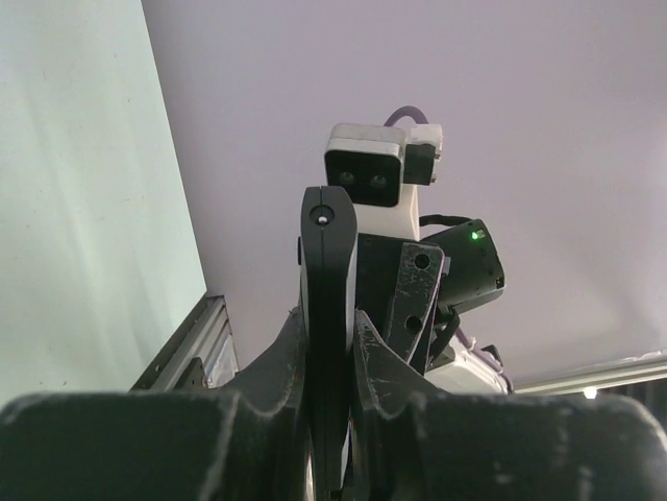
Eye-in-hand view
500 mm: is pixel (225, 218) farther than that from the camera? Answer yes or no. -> Yes.
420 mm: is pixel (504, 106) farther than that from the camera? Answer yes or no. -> Yes.
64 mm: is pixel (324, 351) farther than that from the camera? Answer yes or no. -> Yes.
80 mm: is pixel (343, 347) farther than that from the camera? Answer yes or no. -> Yes.
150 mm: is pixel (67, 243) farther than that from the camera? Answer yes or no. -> Yes.
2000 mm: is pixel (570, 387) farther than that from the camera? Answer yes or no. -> No.
